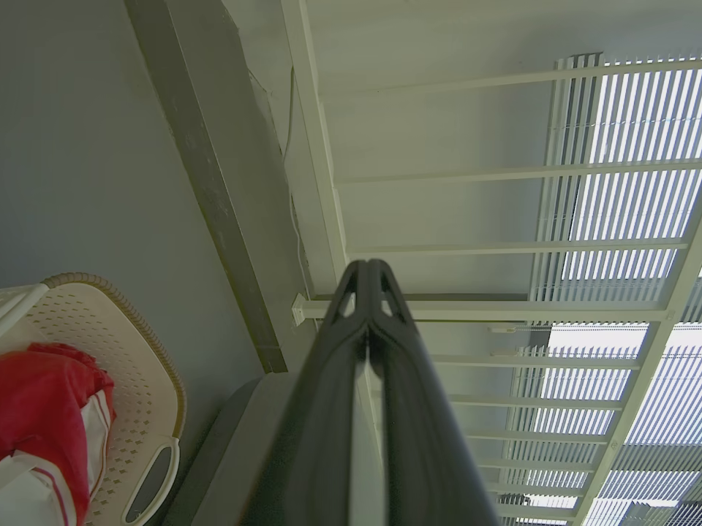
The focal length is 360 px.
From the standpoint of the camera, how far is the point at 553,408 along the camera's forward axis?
3.694 feet

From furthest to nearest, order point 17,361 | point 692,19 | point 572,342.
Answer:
point 572,342 > point 692,19 > point 17,361

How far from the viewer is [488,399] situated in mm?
1193

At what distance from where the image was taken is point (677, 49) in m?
0.719

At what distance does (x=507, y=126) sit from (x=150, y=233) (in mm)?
836

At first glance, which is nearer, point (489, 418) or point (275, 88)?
point (275, 88)

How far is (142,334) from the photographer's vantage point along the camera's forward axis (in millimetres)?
443

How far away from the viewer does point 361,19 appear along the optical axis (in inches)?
29.58

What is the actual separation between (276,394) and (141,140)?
0.539 m

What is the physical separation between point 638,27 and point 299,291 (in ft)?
3.436

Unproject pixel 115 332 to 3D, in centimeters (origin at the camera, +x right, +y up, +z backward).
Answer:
(-28.9, -8.5, -43.7)

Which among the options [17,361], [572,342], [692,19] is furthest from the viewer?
[572,342]

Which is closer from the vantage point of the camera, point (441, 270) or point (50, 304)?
point (50, 304)

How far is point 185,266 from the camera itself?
2.327ft

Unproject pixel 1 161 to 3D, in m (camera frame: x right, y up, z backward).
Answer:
(-0.406, 0.118, -0.395)

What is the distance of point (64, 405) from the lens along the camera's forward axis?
388mm

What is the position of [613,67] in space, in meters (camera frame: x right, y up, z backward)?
(0.565, 0.421, -0.729)

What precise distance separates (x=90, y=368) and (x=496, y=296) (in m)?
1.000

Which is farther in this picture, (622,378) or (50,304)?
(622,378)

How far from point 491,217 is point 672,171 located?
15.46 inches

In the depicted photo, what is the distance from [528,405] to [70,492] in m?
1.167

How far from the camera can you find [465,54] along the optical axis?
78.9 centimetres

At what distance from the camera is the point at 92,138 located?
512 mm
